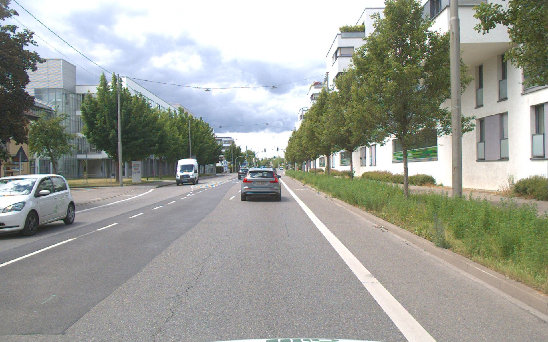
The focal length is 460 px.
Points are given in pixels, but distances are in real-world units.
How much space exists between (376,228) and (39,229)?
859cm

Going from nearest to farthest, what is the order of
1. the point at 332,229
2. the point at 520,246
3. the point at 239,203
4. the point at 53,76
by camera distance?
the point at 520,246 < the point at 332,229 < the point at 239,203 < the point at 53,76

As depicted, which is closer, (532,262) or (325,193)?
(532,262)

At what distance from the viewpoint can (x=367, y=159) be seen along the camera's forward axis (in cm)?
5585

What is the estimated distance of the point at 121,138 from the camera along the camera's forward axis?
4326cm

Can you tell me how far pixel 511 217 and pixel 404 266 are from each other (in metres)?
2.52

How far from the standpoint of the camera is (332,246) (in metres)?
9.00

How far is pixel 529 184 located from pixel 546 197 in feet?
4.31

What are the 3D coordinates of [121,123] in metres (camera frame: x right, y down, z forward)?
(-15.77, -4.32, 46.33)

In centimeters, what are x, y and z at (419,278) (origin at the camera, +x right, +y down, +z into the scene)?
(198, 147, 644)

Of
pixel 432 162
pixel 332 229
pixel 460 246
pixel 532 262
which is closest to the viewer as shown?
pixel 532 262

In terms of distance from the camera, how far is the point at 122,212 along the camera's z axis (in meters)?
17.4

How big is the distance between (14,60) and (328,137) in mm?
16085

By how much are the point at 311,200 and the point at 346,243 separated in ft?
42.5

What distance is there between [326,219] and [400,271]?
6895 mm

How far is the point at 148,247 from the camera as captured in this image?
28.7 feet

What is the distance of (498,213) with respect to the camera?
857 centimetres

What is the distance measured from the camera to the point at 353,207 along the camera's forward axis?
16747 millimetres

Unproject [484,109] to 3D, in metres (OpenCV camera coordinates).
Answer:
(11.30, -3.07, 25.28)

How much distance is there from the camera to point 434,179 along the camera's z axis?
1255 inches

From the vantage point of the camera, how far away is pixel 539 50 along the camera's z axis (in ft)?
21.1

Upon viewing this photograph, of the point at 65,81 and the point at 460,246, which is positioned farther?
the point at 65,81

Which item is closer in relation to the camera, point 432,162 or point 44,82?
point 432,162
